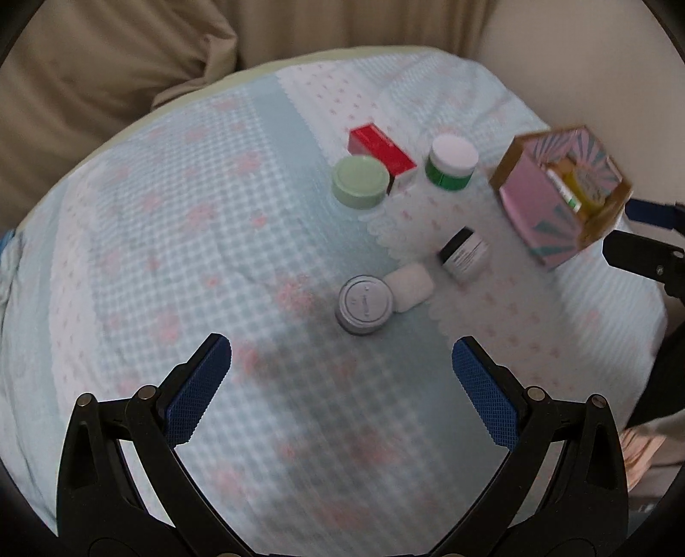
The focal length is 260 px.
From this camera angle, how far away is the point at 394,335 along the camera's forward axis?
25.8cm

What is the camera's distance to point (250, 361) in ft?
0.80

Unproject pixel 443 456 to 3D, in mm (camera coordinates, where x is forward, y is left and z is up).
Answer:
(202, -101, -190)

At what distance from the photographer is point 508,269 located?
0.29 meters

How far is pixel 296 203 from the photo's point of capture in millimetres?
320

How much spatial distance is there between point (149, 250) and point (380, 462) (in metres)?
0.38

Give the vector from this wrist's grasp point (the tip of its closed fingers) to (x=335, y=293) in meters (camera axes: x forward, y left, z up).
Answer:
(0.145, 0.007, 0.007)

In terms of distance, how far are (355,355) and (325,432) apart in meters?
0.08

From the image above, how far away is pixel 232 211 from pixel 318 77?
0.36 m

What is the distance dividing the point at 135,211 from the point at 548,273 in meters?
0.62

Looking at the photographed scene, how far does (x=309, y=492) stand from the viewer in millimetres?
186

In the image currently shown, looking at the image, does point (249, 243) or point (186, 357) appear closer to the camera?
point (186, 357)

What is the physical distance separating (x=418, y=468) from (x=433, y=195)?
32.8 cm

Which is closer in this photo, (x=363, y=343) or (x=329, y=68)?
(x=363, y=343)

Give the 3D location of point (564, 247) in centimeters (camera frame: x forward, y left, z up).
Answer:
(25.6, -29.0, 2.5)

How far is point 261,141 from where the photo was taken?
0.37 metres

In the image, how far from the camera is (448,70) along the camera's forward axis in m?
0.49

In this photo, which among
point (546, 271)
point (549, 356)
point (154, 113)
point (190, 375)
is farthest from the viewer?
point (154, 113)

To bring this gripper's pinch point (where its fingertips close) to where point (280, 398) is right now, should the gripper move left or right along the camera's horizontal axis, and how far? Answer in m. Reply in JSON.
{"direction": "left", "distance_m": 0.060}

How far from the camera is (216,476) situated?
0.18 meters

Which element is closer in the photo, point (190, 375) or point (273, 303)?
point (190, 375)

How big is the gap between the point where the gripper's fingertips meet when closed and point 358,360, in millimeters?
130

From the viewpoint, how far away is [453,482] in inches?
7.34

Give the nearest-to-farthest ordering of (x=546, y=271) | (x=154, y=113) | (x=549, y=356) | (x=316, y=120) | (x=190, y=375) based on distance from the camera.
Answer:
(x=190, y=375) → (x=549, y=356) → (x=546, y=271) → (x=316, y=120) → (x=154, y=113)

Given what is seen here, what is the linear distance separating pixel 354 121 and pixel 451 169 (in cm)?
18.6

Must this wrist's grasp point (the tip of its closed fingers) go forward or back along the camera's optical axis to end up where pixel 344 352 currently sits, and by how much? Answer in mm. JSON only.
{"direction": "forward", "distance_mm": 120}

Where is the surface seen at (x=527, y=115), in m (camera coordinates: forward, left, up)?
(0.437, -0.437, 0.360)
